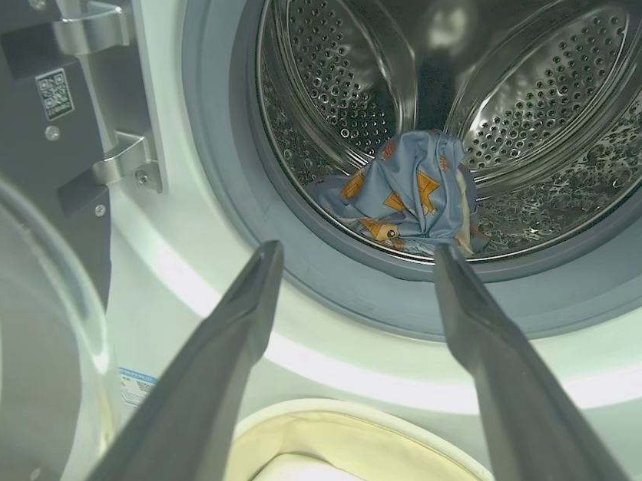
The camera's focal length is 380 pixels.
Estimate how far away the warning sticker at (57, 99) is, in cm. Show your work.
Real size: about 1.8 cm
Edge pixels: (48, 72), (62, 114)
Size in the image = sqrt((62 - 48)^2 + (114 - 72)^2) = 44 px
Depth = focal length * real size / size in the image = 380 * 1.8 / 44 = 15.5 cm
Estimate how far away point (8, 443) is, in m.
0.16
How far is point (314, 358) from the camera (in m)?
0.34
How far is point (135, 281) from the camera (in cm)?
28.3
